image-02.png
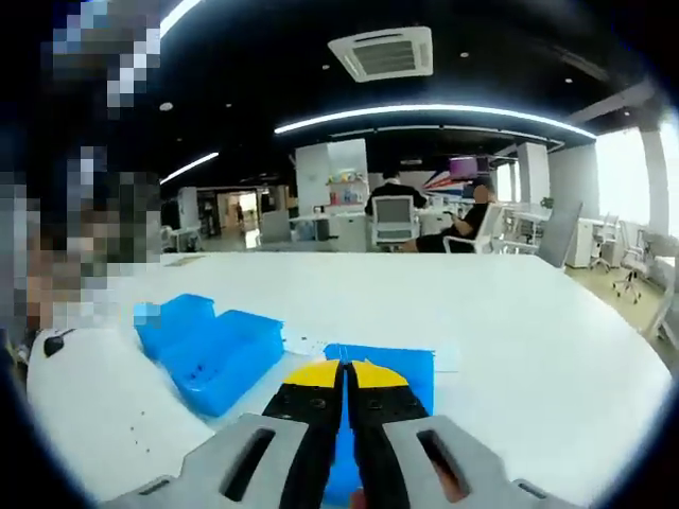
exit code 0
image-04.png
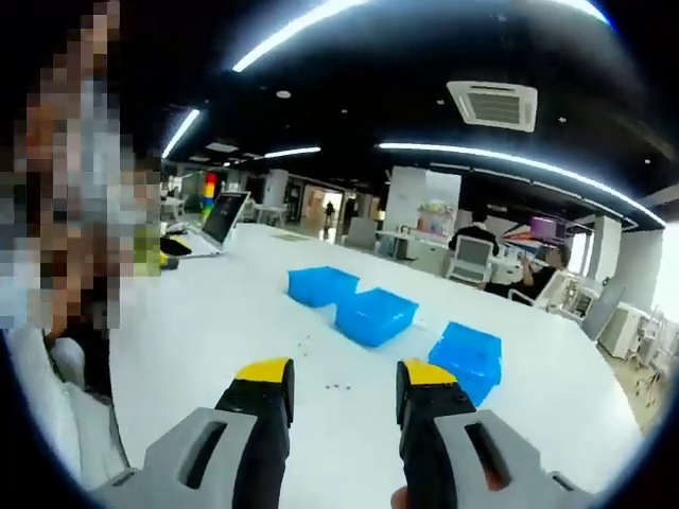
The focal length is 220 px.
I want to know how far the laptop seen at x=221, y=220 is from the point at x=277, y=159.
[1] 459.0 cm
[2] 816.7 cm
1
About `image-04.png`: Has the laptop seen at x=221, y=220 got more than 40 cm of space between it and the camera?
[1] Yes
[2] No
1
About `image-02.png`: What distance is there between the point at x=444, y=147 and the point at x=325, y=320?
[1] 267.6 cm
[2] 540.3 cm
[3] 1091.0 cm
2
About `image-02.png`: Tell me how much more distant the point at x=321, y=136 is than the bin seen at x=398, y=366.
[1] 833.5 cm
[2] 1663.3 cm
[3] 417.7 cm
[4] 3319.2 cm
3
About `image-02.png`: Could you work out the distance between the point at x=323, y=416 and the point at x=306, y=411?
0.6 cm
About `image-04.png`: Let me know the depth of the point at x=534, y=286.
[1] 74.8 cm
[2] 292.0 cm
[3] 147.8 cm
3
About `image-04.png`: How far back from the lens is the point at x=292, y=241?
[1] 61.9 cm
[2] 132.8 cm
2
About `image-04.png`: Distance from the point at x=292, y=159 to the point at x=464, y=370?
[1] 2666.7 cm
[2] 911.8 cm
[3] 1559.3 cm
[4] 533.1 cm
4
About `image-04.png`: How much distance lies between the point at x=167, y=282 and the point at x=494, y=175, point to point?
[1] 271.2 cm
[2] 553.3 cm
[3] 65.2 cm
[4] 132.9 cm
2
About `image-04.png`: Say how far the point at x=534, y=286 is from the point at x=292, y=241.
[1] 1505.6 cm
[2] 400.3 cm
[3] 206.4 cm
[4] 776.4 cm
3
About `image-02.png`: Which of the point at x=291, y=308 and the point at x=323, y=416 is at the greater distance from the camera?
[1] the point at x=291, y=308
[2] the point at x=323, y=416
1
